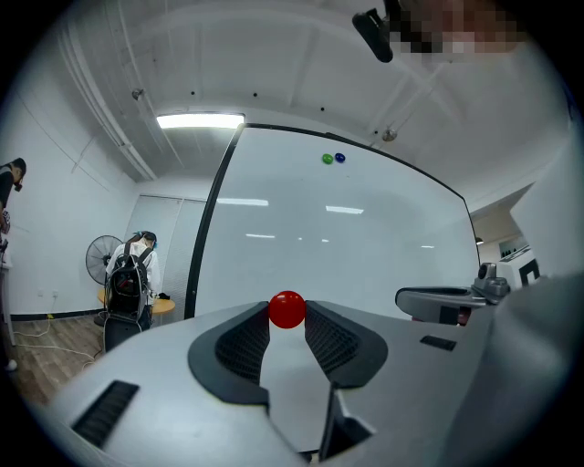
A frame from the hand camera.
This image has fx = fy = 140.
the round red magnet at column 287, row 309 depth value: 10.5 centimetres
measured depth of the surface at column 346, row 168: 32.2 centimetres
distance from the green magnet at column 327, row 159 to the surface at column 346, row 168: 5.6 centimetres
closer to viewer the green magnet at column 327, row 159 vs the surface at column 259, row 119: the green magnet at column 327, row 159
